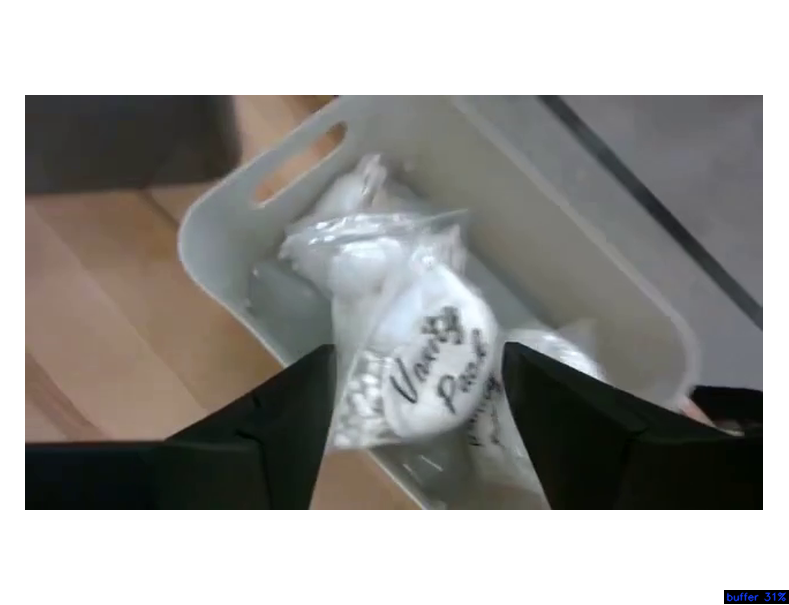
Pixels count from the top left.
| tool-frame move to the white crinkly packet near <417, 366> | Left by 0 millimetres, then down by 23 millimetres, then forward by 38 millimetres |
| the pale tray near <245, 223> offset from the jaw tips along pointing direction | 74 millimetres |
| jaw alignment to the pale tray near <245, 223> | Left by 76 millimetres, then up by 29 millimetres |
